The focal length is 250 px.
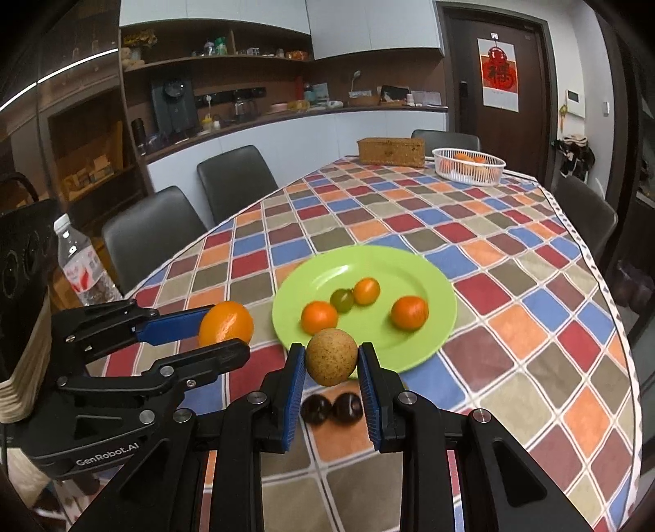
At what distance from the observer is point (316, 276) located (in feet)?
1.139

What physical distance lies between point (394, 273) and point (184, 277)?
37.4 centimetres

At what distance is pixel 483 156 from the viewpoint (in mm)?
724

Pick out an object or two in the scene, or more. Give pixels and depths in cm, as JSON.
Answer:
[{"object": "bench", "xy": [531, 327], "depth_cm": 23.9}, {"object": "brown fruit", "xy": [331, 355], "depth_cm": 11.0}]

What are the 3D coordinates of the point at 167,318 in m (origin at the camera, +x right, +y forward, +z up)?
(-0.101, 0.132, -0.022)

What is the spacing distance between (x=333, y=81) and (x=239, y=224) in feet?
6.794

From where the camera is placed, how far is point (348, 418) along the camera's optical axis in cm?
18.7

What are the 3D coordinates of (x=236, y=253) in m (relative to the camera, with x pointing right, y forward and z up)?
(-0.184, 0.463, 0.055)

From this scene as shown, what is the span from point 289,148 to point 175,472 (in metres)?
1.624

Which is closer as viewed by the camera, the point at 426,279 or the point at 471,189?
the point at 426,279

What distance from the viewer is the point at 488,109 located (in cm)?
145.9

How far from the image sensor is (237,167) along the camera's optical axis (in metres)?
1.044

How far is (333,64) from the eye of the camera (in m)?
1.642

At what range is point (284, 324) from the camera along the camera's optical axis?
27.8cm

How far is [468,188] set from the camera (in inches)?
24.61

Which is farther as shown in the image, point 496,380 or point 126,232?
point 126,232

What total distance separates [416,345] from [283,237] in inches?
13.43
